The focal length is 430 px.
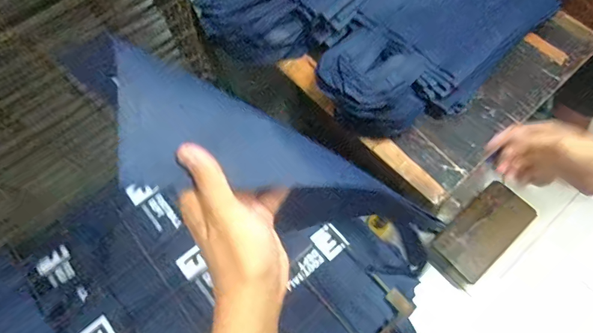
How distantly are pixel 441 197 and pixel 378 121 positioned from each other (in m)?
0.176

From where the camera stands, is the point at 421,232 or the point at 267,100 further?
the point at 421,232

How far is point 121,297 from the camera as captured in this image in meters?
0.856

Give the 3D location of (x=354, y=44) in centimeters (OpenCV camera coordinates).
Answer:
(11.2, -23.0, 79.3)

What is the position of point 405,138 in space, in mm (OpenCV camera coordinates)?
(204, -51, 764)

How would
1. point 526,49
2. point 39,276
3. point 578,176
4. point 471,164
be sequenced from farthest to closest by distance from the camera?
point 39,276
point 526,49
point 471,164
point 578,176

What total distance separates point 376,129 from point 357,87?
83 millimetres

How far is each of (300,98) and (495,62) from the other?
16.15 inches

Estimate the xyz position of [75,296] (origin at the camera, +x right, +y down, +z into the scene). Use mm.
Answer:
(-420, 252, 880)

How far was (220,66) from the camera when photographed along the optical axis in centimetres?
87.9

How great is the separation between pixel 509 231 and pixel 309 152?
2.457 ft

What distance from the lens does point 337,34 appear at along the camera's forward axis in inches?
33.34

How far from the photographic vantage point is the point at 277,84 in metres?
0.900

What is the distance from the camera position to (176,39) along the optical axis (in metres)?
0.858

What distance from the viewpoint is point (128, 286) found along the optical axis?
859 mm

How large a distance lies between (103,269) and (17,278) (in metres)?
0.175

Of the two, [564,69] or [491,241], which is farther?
[491,241]

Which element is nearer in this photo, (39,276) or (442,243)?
(39,276)

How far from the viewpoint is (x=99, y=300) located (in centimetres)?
86.3

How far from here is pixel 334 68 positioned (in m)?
0.767

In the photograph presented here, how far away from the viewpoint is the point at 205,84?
911 millimetres

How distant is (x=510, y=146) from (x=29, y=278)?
92.2 cm

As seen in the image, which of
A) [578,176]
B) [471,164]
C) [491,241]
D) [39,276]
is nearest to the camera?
[578,176]
